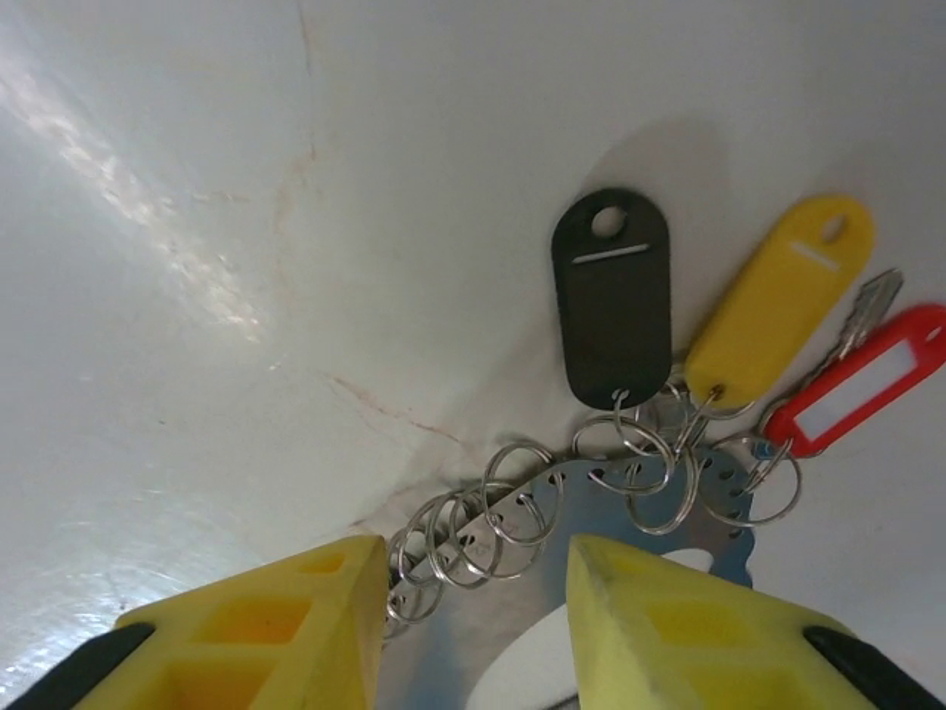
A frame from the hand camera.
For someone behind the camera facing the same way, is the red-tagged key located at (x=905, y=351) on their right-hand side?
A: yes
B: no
A
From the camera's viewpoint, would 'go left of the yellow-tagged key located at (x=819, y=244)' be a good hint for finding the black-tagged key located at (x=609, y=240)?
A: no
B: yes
B
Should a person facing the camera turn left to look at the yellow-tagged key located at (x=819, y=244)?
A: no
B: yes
B
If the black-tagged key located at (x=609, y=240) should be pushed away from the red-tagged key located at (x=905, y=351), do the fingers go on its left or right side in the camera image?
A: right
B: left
A
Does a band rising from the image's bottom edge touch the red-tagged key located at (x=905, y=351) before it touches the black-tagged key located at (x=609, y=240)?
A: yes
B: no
A
